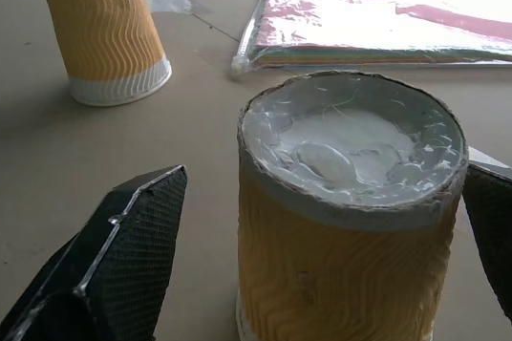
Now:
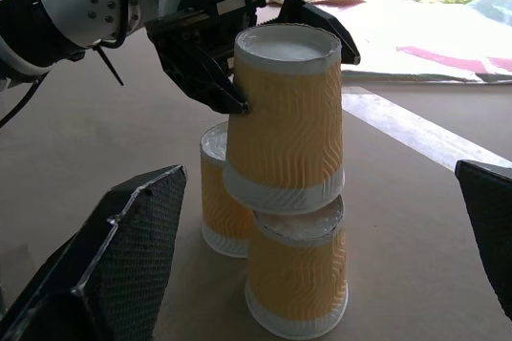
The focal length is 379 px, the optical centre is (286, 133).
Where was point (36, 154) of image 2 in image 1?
out of view
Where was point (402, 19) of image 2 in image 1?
out of view
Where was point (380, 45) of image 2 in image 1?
[370, 5]
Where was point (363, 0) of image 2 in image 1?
out of view
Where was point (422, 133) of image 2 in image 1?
hidden
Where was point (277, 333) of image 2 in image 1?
out of view
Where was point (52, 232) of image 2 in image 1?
out of view
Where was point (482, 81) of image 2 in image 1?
out of view
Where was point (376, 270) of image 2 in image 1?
out of view
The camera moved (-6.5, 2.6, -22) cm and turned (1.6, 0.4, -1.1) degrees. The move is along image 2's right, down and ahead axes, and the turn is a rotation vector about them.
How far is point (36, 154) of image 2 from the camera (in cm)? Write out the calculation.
Same point in image 1: out of view, so can't triangulate
Depth ≈ 38.6 cm
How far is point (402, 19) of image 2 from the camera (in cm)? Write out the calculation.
Same point in image 1: out of view, so can't triangulate
Depth ≈ 67.0 cm
